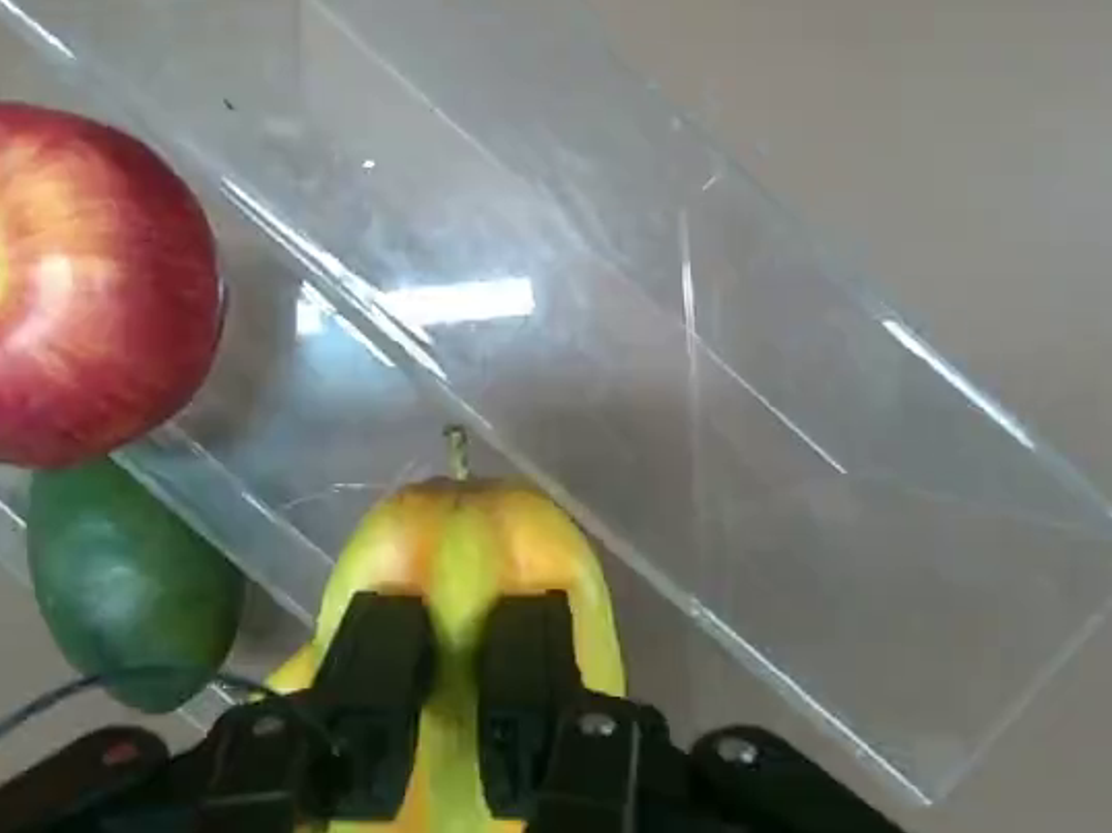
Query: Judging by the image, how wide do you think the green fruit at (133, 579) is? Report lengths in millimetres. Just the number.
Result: 52
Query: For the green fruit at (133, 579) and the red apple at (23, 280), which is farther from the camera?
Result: green fruit
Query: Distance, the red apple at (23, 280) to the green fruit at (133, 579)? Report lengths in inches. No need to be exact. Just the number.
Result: 4
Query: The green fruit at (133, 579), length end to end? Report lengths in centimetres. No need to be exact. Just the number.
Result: 8
